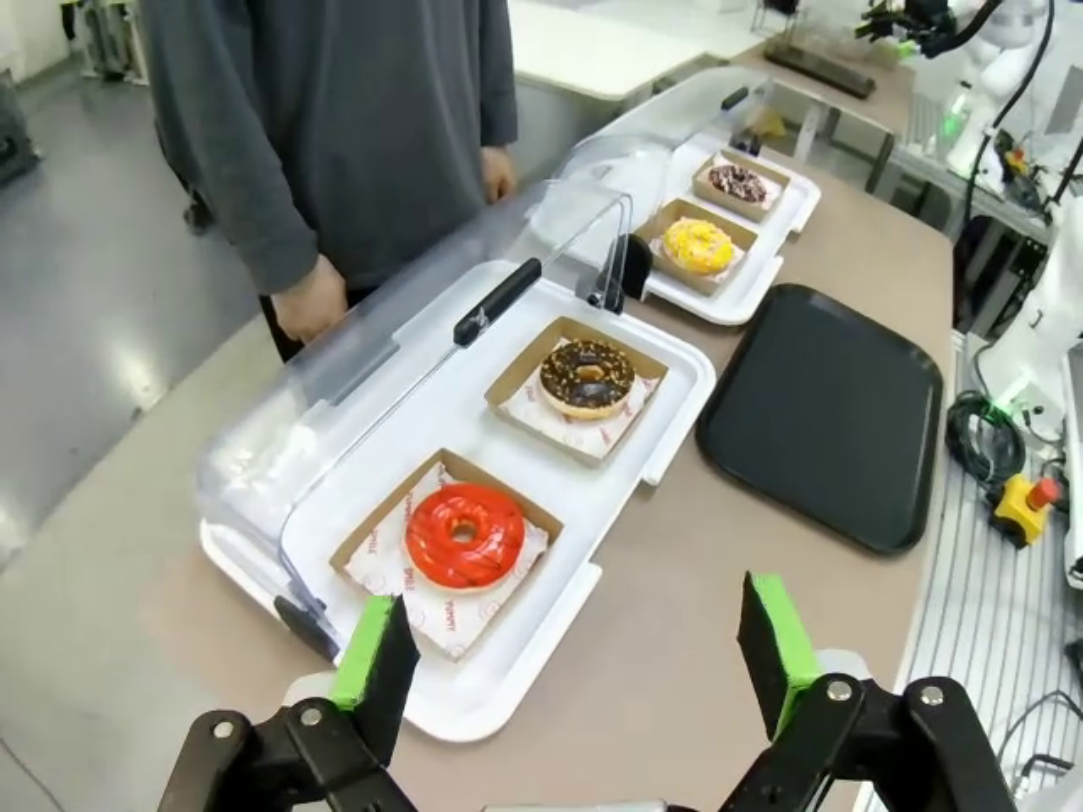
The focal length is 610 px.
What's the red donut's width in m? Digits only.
0.089
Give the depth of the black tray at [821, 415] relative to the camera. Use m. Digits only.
0.628
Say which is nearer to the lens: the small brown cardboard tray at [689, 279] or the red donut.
red donut
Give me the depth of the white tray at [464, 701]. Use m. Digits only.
0.419
